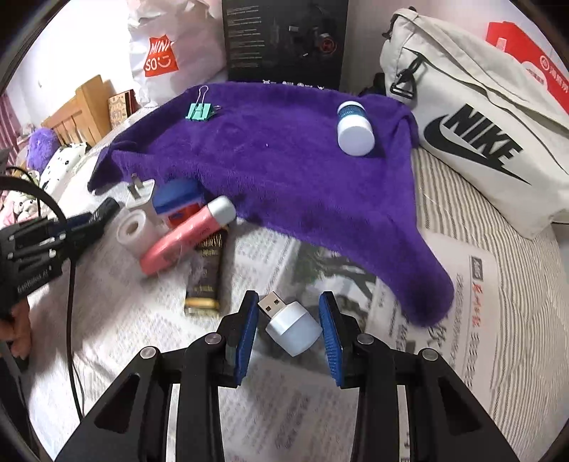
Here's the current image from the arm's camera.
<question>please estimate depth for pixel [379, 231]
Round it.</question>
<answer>Around 11 centimetres.</answer>
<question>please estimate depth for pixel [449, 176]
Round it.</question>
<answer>Around 20 centimetres.</answer>
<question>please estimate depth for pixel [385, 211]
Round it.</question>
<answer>Around 12 centimetres.</answer>
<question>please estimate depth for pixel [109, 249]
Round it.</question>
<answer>Around 15 centimetres.</answer>
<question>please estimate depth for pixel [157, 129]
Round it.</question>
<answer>Around 24 centimetres.</answer>
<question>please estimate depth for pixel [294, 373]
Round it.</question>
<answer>Around 10 centimetres.</answer>
